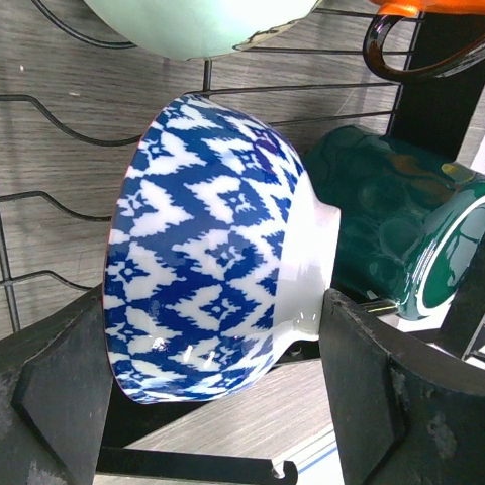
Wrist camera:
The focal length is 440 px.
1. Is the dark teal mug more or less of a hazard to an arm working on the right side of the view than to one on the left?
A: less B: more
B
2. Is the pixel column number of the dark teal mug higher than that of the image's centre column?
A: no B: yes
B
